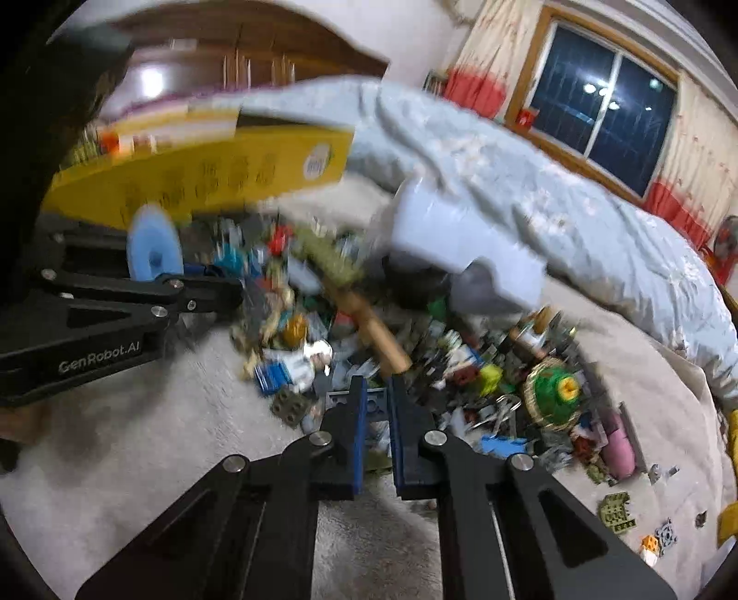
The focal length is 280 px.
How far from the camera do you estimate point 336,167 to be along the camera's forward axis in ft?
1.29

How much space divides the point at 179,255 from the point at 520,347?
0.23 m

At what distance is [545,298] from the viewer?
0.947 ft

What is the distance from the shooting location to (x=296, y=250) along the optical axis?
0.18m

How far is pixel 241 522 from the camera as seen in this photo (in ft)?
0.16

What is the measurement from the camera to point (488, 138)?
492mm

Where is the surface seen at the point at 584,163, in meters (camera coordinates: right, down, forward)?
(1.593, -1.105, 1.498)

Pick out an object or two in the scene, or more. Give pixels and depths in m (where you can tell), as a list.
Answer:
- beige blanket (137, 438)
- rumpled pale-blue quilt (530, 184): 0.415 m

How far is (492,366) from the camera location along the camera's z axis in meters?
0.17

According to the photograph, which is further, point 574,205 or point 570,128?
point 570,128

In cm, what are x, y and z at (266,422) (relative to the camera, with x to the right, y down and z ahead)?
(-5.0, 5.2, 11.6)

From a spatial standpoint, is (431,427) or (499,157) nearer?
(431,427)

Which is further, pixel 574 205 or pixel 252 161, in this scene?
pixel 574 205

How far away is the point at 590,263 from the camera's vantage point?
33.6 centimetres

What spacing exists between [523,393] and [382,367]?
0.10 meters

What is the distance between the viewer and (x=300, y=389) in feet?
0.42

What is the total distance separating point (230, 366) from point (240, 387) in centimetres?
1.3

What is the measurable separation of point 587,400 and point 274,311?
0.681 ft
